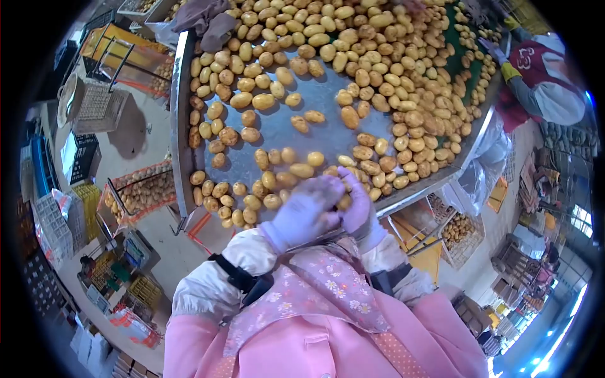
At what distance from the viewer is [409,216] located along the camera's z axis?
1232 mm

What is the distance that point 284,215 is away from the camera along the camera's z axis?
375 mm

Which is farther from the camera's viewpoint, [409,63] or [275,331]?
[409,63]

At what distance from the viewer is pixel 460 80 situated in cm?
40.4

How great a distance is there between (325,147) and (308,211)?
0.690ft

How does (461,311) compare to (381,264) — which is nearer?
(381,264)

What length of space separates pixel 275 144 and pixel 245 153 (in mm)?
84

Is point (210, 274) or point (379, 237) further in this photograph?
point (379, 237)

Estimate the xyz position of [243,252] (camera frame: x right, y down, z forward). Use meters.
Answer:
(-0.114, 0.089, 0.307)

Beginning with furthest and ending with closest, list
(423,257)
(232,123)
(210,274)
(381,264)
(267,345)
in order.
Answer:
(423,257)
(232,123)
(381,264)
(210,274)
(267,345)

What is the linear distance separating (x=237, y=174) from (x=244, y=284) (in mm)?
297

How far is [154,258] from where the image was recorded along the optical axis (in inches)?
53.46

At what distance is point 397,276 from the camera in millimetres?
340

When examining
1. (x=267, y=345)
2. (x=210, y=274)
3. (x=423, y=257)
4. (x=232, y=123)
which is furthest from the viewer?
(x=423, y=257)

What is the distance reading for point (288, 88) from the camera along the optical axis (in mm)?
424

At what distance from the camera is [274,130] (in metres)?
0.47

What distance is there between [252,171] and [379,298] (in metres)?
0.42

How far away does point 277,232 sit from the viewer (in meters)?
0.35

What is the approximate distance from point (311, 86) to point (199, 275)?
1.586ft

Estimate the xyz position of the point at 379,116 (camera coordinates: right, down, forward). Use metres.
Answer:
(0.189, -0.231, 0.478)

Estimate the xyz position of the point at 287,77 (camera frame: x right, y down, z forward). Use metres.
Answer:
(-0.057, -0.292, 0.394)

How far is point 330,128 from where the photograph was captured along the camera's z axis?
47.7 centimetres

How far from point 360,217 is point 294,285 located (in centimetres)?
19.9
